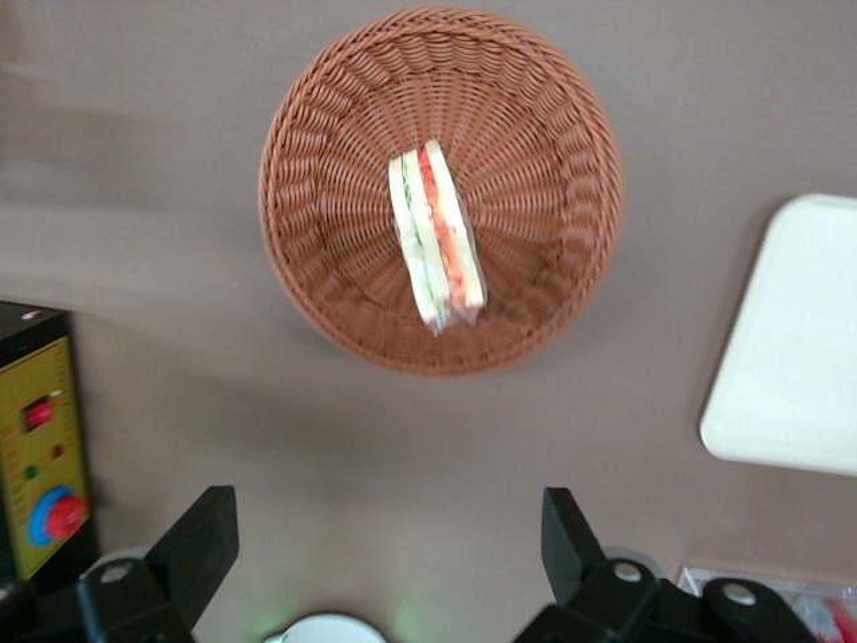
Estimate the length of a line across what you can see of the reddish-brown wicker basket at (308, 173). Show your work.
Actual size: about 29.0 cm
Edges: (259, 191), (620, 191)
Size in the image = 620 - 259 = 361 px
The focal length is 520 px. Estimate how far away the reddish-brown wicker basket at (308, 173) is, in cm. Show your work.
Depth = focal length * actual size / size in the image = 520 * 29.0 / 361 = 41.8 cm
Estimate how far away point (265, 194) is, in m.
0.426
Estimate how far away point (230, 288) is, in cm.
50.5
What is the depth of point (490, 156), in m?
0.444
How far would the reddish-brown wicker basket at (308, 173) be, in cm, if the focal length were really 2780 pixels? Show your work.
Depth = focal length * actual size / size in the image = 2780 * 29.0 / 361 = 223.3 cm
